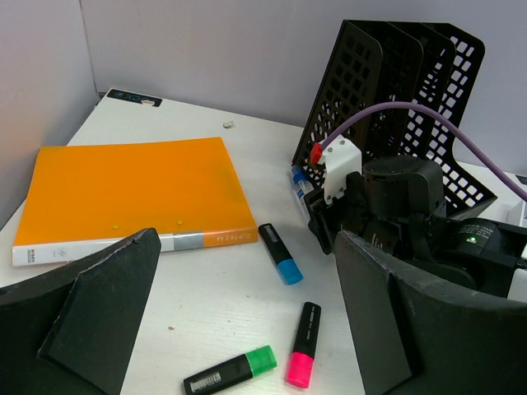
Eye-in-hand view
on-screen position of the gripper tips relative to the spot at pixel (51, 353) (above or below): above
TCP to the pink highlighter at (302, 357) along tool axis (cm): 1.5
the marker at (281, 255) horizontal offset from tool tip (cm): right by 3.9
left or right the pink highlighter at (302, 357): right
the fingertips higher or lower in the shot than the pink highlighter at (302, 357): higher
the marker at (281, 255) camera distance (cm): 47.2
